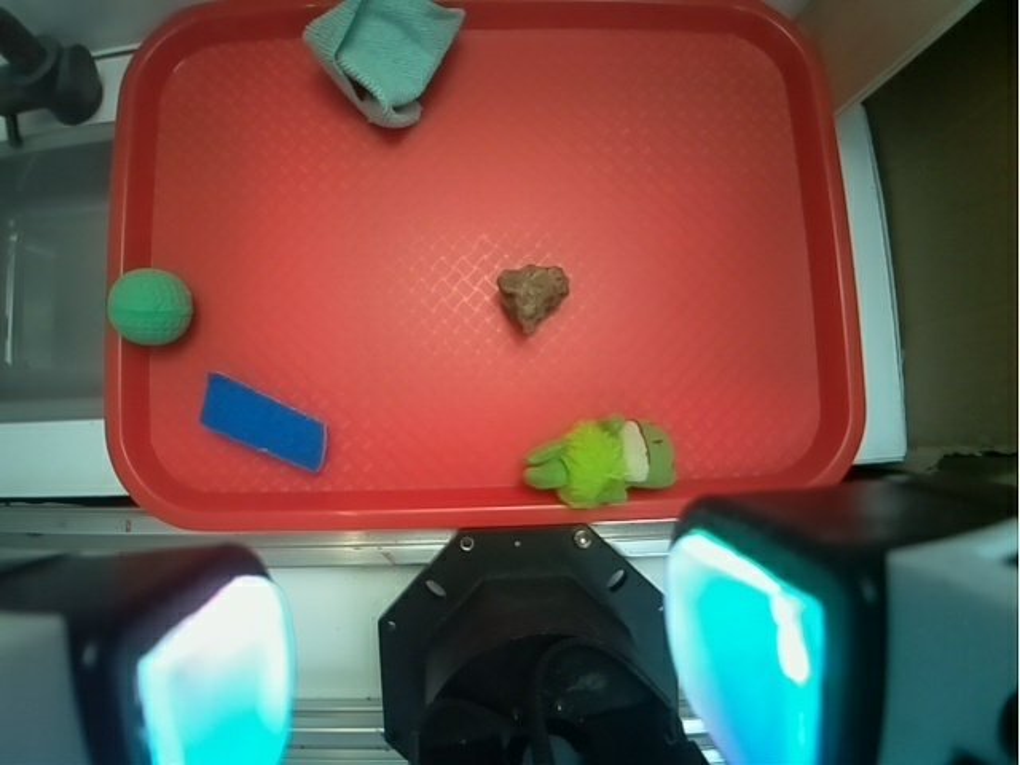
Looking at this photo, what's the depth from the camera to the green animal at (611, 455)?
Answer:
Approximately 26 cm.
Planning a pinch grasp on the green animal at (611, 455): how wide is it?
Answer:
Approximately 4 cm.
